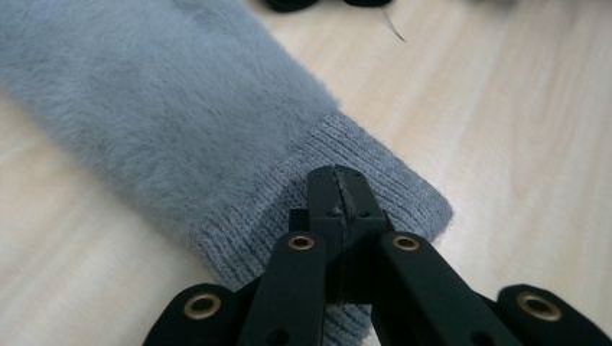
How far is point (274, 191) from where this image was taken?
110mm

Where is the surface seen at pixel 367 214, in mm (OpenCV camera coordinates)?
(16, 11, 81)

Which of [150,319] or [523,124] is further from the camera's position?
[523,124]

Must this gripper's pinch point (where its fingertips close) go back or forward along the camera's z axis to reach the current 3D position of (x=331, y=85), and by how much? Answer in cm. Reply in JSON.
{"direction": "forward", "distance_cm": 5.2}

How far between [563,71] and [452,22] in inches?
3.12

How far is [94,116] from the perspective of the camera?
11.2 centimetres

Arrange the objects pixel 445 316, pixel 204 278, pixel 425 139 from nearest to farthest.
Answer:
pixel 445 316 → pixel 204 278 → pixel 425 139

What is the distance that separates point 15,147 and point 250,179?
0.325ft

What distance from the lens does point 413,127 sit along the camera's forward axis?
6.46 inches

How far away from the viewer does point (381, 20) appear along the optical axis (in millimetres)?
191

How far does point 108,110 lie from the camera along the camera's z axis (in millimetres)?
114

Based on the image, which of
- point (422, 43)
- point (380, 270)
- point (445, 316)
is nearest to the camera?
point (445, 316)

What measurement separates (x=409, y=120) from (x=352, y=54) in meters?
0.049

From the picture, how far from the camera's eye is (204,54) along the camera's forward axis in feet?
0.444

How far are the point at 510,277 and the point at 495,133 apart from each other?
0.077m

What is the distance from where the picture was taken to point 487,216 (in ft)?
0.498

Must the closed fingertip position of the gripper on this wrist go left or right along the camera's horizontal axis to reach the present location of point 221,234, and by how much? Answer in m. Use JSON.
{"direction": "left", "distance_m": 0.036}

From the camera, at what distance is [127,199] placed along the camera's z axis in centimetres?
11.1

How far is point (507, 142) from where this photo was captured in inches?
6.75

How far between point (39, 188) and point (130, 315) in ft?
0.203

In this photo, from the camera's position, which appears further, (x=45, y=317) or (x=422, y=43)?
(x=422, y=43)

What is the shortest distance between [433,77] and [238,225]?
0.144 metres

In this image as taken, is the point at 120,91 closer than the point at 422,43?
Yes

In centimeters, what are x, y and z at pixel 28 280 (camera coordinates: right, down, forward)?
(-9.8, 3.8, 11.0)

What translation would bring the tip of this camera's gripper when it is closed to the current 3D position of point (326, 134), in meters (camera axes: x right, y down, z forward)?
(-0.001, -0.023, 0.015)

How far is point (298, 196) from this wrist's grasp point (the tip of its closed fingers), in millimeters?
13

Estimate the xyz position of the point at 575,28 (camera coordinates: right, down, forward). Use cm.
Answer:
(19.3, -10.4, 22.3)
